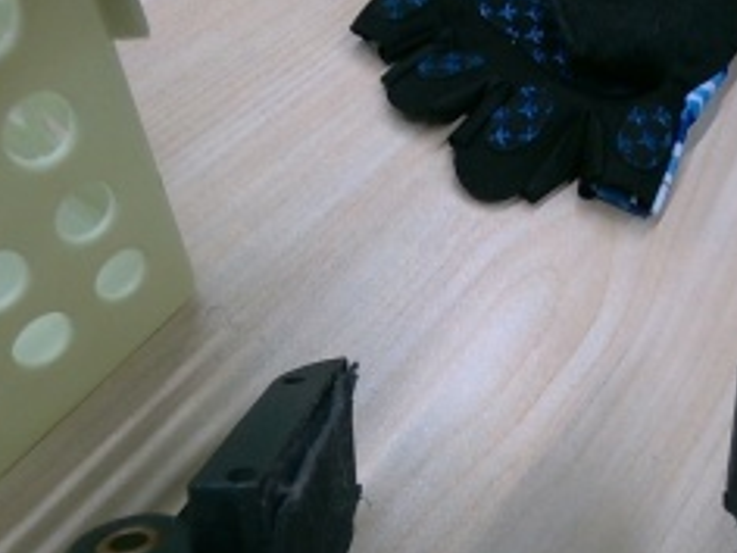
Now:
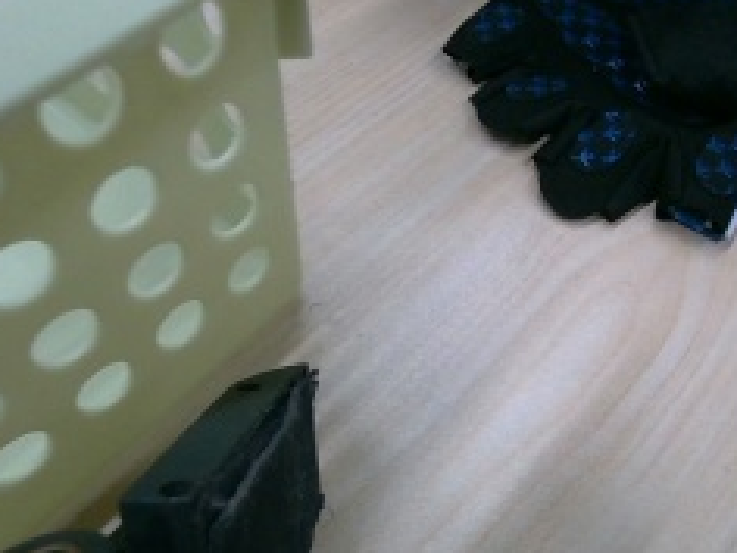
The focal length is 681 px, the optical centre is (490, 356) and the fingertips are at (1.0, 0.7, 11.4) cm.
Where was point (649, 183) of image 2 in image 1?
[571, 161]
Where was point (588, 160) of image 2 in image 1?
[504, 139]
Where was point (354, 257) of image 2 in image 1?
[256, 255]
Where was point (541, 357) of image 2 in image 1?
[458, 351]
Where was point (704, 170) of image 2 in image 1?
[626, 143]
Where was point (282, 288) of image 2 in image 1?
[170, 293]
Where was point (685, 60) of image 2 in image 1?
[604, 28]
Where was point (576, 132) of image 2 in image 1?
[491, 110]
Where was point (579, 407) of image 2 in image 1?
[498, 403]
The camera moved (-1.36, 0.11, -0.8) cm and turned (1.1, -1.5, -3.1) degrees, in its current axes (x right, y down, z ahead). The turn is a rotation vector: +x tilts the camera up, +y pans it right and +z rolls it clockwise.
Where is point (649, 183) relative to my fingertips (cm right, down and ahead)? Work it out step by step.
Same point in image 1: (571, 161)
Lens distortion: small
Without the rotation = (571, 161) rotated by (-1.1, 1.5, 3.1) degrees = (599, 180)
Shift in x = 599 − 649 = -50 px
Pixels from centre = 599 − 490 = 109 px
Depth = (focal length × move right − pixels from centre × move ahead) / shift = (681 × (-1.36) − 109 × (-0.8)) / (-50) = (-926.16 − (-87.2)) / (-50) = -838.96 / (-50) = 16.8 cm
Right of the camera = (x − centre x) × depth / focal length = (649 − 490) × 16.8 / 681 = 3.9 cm
Down from the camera = (y − centre y) × depth / focal length = (183 − 356) × 16.8 / 681 = -4.3 cm
Offset = (right, down, depth) − fingertips = (3.9, -4.3, 16.8) − (1.0, 0.7, 11.4) = (2.9, -5.0, 5.4) cm
Would the fingertips close on that exact spot? no
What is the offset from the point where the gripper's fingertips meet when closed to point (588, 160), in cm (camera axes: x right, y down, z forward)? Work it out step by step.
Same point in image 1: (504, 139)
Lens distortion: small
Without the rotation = (504, 139) rotated by (-1.1, 1.5, 3.1) degrees = (533, 155)
Shift in x = 533 − 588 = -55 px
Pixels from centre = 533 − 490 = 43 px
Depth = (focal length × move right − pixels from centre × move ahead) / shift = (681 × (-1.36) − 43 × (-0.8)) / (-55) = (-926.16 − (-34.4)) / (-55) = -891.76 / (-55) = 16.2 cm
Right of the camera = (x − centre x) × depth / focal length = (588 − 490) × 16.2 / 681 = 2.3 cm
Down from the camera = (y − centre y) × depth / focal length = (160 − 356) × 16.2 / 681 = -4.7 cm
Offset = (right, down, depth) − fingertips = (2.3, -4.7, 16.2) − (1.0, 0.7, 11.4) = (1.3, -5.4, 4.8) cm
Would the fingertips close on that exact spot? no
